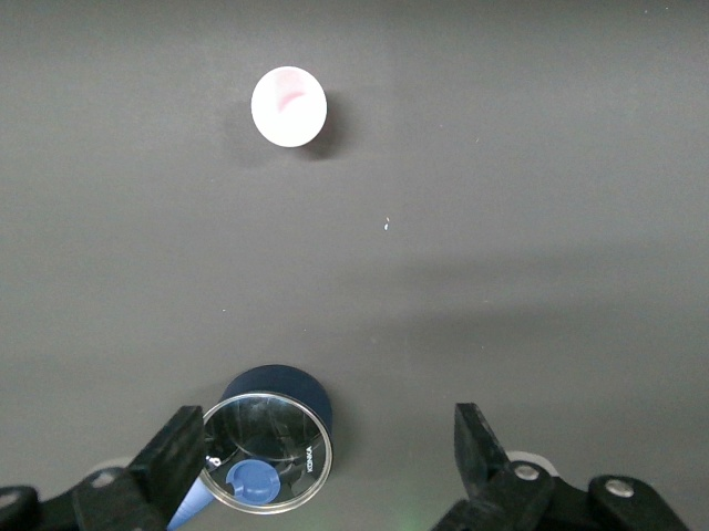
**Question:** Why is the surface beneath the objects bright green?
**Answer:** The surface is grey, not green.

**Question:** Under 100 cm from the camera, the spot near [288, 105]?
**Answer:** yes

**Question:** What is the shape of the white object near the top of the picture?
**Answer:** The white object appears round from above.

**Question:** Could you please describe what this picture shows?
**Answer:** A round white object and a dark blue container with a clear lid and a lighter blue handle rest on a grey surface, with black gripper fingers visible at the bottom.

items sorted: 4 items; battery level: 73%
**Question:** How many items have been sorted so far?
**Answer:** So far, 4 items have been sorted.

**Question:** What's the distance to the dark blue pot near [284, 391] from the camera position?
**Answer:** 53.5 cm

